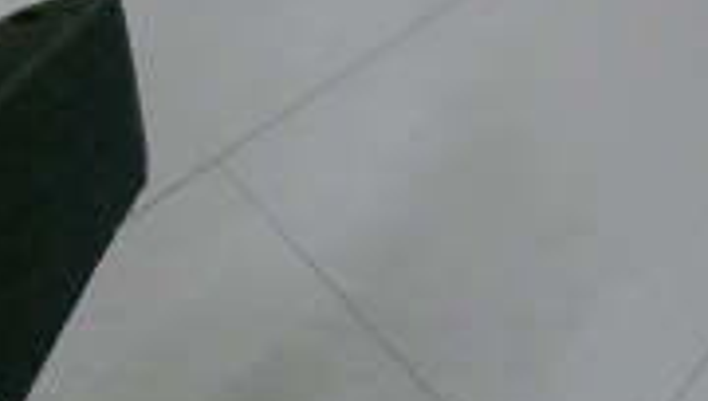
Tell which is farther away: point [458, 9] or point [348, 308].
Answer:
Point [458, 9]
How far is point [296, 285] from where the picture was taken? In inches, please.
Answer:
About 6.3 inches
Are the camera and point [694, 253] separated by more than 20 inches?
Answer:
No
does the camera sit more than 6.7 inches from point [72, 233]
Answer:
No
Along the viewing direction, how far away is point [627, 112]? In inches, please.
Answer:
About 7.3 inches
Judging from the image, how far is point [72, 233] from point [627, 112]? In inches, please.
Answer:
About 5.2 inches
